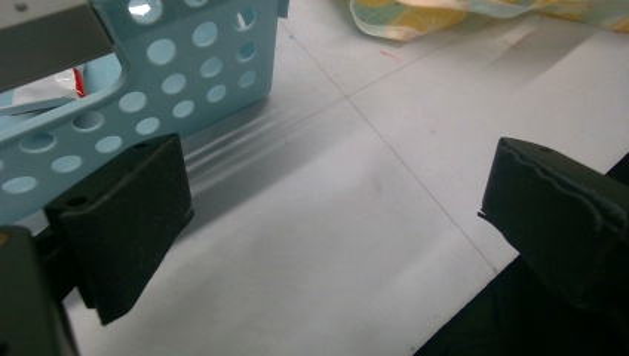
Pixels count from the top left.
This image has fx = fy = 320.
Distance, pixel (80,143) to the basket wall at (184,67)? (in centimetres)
4.4 centimetres
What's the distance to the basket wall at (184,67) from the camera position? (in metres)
0.111 metres
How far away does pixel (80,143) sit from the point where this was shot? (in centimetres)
10.9 centimetres
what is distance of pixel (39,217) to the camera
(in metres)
0.108 metres
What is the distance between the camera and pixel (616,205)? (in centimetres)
5.7 centimetres
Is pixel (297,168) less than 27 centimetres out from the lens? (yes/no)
yes
